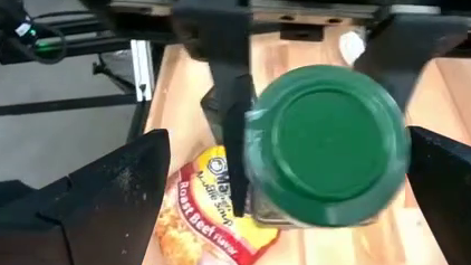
In this picture, how far from the camera is the green-lidded jar at pixel (327, 139)?
Answer:
approximately 4 in
